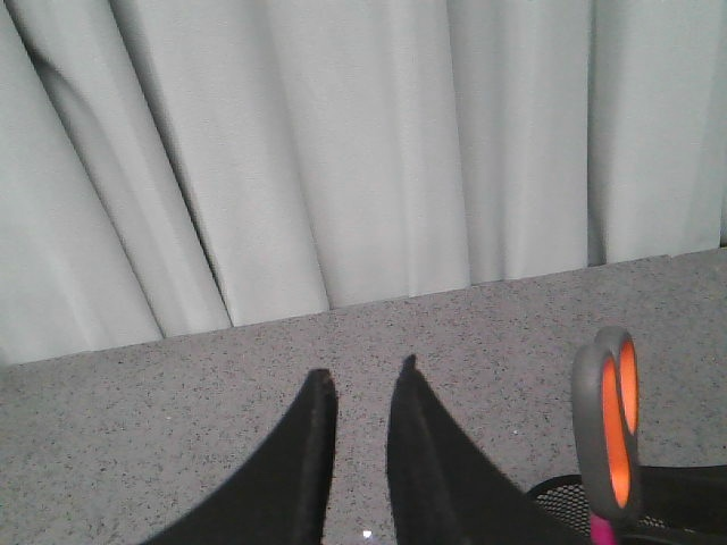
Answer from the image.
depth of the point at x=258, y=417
19.2 inches.

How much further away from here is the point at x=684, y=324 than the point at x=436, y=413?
17.3 inches.

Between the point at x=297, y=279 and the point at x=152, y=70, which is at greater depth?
The point at x=297, y=279.

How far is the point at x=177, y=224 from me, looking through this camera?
20.5 inches.

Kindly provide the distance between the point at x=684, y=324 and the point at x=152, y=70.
20.7 inches.

